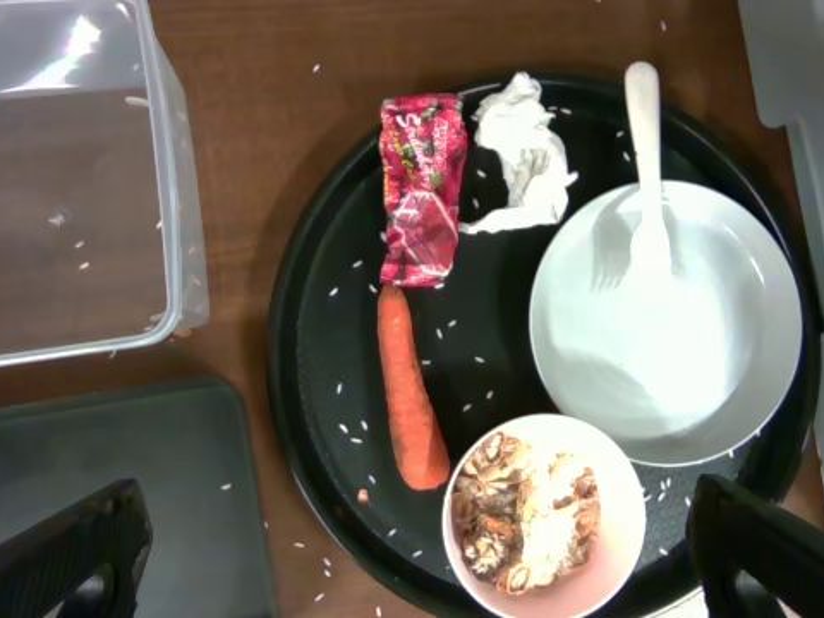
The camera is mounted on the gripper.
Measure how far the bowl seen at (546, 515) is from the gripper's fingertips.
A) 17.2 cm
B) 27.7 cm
B) 27.7 cm

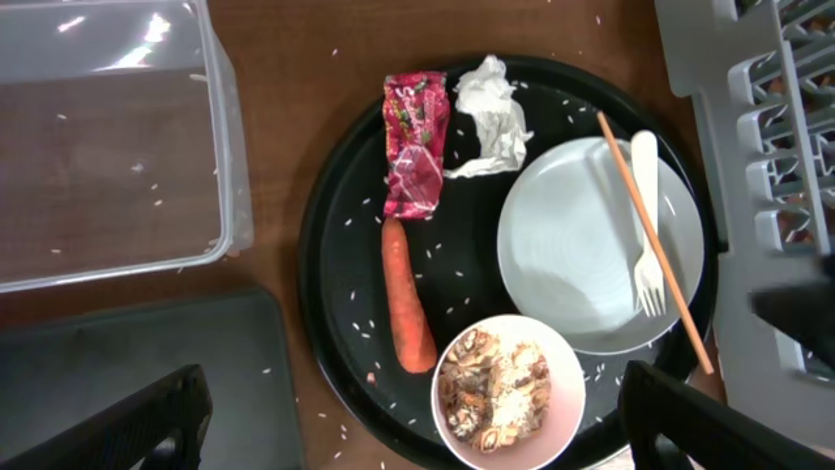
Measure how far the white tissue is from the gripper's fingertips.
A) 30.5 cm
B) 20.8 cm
A) 30.5 cm

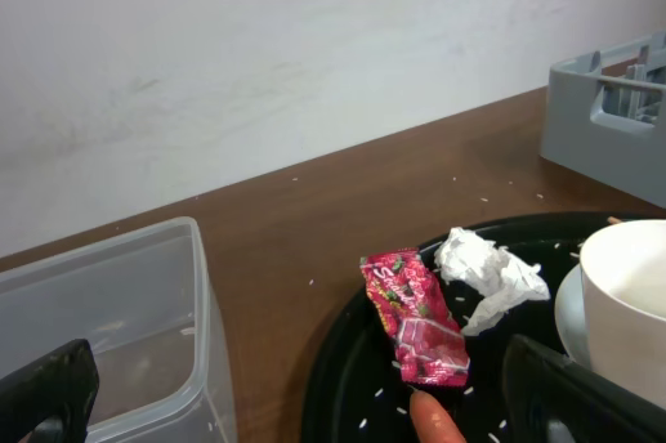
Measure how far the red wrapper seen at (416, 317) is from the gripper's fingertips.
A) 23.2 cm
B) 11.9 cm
A) 23.2 cm

